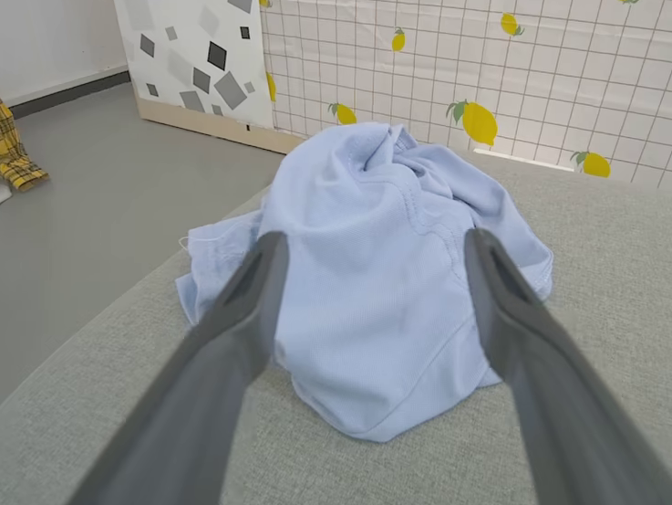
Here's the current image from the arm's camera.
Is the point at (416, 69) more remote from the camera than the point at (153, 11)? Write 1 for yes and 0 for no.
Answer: 0
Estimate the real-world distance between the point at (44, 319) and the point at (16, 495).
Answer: Approx. 757 mm.
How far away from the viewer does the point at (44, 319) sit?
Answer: Approx. 879 mm.
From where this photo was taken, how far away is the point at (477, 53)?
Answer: Approx. 889 mm.
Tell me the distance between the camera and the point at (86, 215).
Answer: Approx. 1154 mm.
